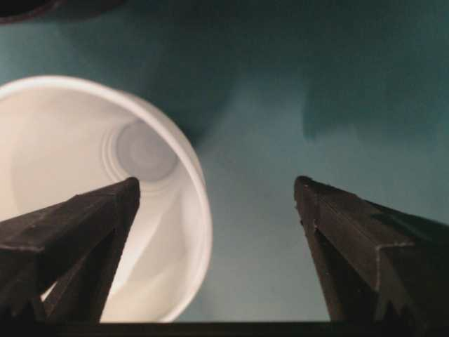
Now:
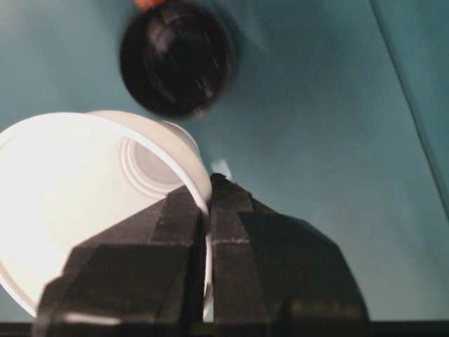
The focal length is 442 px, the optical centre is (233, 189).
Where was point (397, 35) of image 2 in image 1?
out of view
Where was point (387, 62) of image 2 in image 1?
out of view
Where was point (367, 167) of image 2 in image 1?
[410, 117]
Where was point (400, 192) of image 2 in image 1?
out of view
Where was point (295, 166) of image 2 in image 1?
[276, 118]
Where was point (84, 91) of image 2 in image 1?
out of view
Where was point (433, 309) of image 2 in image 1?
out of view
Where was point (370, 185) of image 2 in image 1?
[415, 151]
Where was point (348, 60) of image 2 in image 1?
out of view
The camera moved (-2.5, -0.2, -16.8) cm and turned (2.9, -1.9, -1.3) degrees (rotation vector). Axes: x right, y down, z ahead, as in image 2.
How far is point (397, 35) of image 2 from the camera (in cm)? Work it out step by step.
Match in image 1: out of view, so can't triangulate
Estimated depth ≈ 32.1 cm
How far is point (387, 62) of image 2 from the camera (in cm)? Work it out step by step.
Match in image 1: out of view, so can't triangulate
Estimated depth ≈ 32.8 cm
